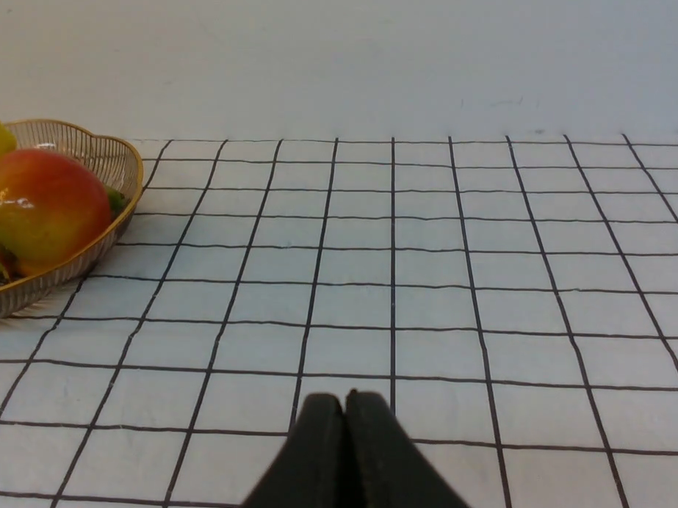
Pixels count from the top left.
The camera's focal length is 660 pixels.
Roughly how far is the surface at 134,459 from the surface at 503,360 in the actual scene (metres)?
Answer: 0.192 m
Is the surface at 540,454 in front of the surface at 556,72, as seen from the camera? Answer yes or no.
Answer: Yes
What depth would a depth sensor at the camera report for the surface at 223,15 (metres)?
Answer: 0.536 m
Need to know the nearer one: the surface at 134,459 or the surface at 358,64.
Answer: The surface at 134,459
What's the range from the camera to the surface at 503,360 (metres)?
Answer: 0.353 m
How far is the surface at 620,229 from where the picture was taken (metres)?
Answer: 0.455 m
